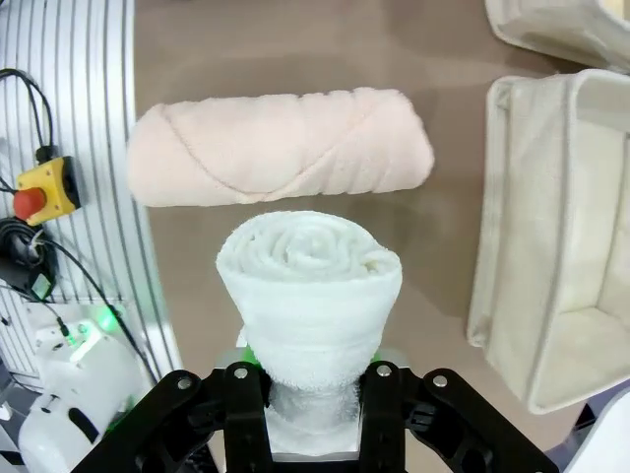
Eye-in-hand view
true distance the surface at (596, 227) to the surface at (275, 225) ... 39.7 centimetres
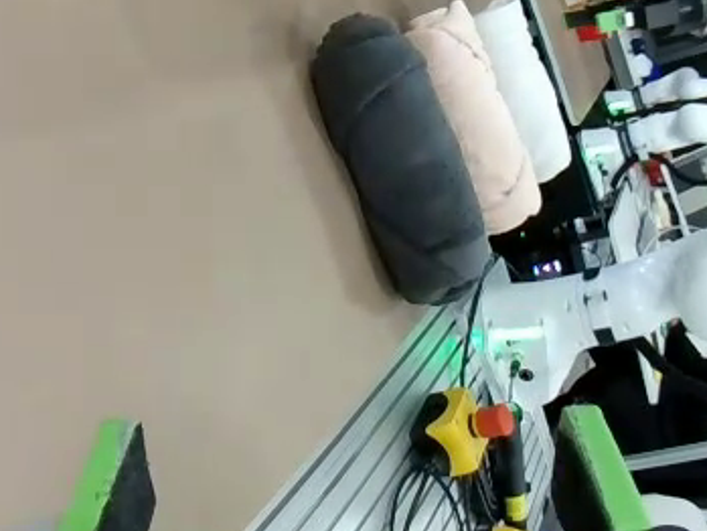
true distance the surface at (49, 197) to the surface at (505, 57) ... 61.7 centimetres
